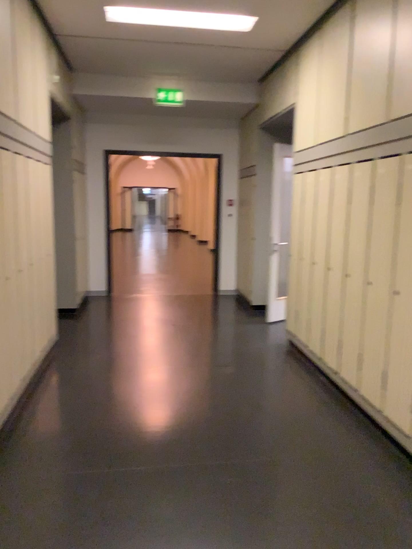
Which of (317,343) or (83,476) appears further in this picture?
(317,343)

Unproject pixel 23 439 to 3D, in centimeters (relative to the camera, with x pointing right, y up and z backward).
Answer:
(-111, -105, -277)

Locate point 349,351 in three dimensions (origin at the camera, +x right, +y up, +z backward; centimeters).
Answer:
(103, -60, -324)

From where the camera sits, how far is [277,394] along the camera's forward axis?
3504 millimetres

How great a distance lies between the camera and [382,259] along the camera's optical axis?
2812 millimetres

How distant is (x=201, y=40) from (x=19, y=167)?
207cm

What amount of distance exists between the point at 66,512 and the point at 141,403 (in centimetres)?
121

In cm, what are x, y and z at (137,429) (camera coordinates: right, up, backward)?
(-44, -104, -292)

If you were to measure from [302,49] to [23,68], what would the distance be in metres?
2.58

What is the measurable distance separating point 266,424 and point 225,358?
132 centimetres

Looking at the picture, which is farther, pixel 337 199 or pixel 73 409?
pixel 337 199

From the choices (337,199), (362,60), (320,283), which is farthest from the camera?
(320,283)

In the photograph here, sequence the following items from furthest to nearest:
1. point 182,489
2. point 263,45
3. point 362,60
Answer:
point 263,45 → point 362,60 → point 182,489

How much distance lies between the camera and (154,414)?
3.14m

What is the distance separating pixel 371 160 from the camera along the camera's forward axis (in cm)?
305

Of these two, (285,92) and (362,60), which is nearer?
(362,60)

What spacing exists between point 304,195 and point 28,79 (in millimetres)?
2325

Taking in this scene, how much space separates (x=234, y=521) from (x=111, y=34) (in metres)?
3.83

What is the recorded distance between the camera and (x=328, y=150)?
139 inches

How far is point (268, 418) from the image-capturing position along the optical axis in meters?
3.12

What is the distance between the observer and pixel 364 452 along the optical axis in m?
2.70

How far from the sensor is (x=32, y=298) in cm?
349

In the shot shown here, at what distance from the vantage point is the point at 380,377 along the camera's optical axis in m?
2.84
